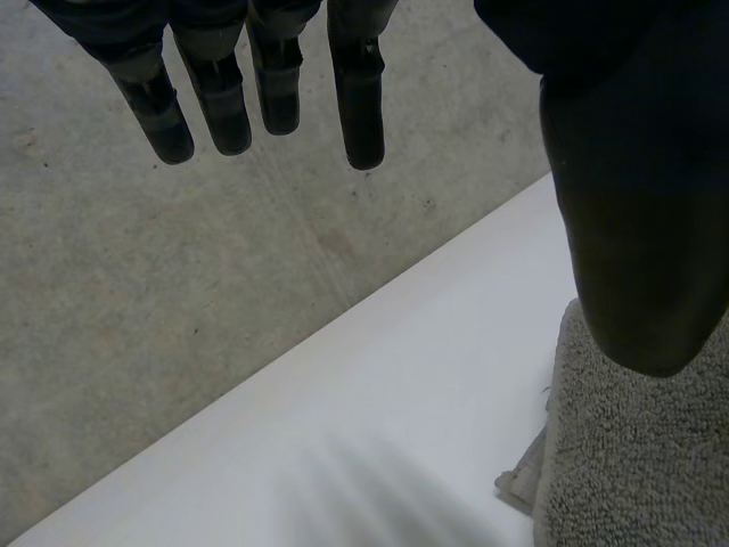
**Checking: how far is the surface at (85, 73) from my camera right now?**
about 555 mm

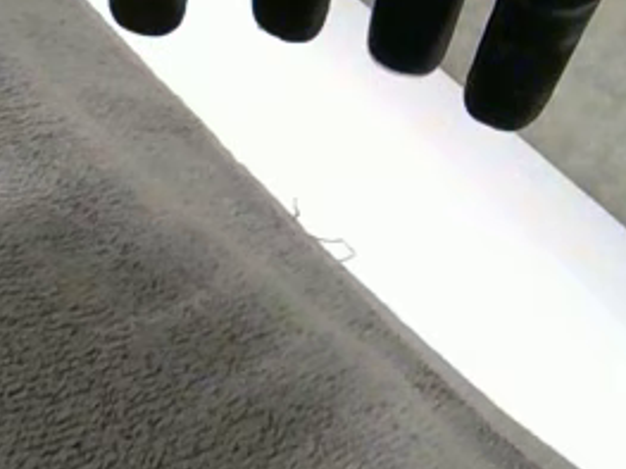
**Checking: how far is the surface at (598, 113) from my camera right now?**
about 639 mm

